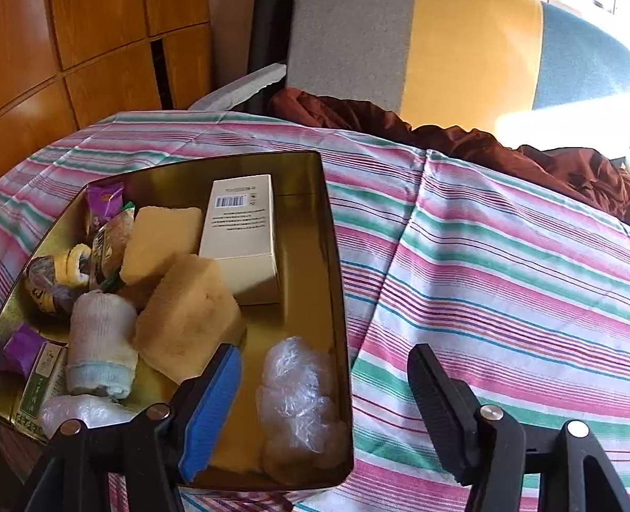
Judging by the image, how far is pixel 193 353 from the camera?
0.541ft

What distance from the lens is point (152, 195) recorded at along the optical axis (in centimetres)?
32.1

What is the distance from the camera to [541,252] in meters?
0.28

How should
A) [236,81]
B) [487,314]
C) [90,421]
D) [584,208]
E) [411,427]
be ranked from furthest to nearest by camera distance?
[236,81]
[584,208]
[487,314]
[411,427]
[90,421]

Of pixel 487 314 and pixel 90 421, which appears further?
pixel 487 314

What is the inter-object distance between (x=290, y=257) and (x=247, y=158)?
0.367ft

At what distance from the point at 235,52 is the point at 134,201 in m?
1.21

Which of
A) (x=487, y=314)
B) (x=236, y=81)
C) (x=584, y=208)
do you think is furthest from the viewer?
(x=236, y=81)

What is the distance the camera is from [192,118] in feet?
1.74

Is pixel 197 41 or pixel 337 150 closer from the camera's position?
pixel 337 150

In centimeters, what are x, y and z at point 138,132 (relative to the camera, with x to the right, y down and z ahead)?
(-34.7, -24.3, 52.3)

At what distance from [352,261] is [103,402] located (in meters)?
0.21

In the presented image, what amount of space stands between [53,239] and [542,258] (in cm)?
50.3

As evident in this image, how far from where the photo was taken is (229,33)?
1.12 metres

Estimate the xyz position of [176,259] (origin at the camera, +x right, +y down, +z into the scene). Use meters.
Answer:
(-0.095, 0.002, 0.204)

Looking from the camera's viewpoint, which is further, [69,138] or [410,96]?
[410,96]

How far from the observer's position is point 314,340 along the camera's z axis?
215 mm

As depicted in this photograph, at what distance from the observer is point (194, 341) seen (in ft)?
0.54

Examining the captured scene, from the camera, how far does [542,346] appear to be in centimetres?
19.9

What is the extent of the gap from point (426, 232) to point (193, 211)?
0.709 ft

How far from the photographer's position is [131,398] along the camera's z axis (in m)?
0.18

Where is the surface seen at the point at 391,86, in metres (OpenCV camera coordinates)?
(0.220, -0.499, 0.823)

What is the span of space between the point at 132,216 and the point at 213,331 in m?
0.19
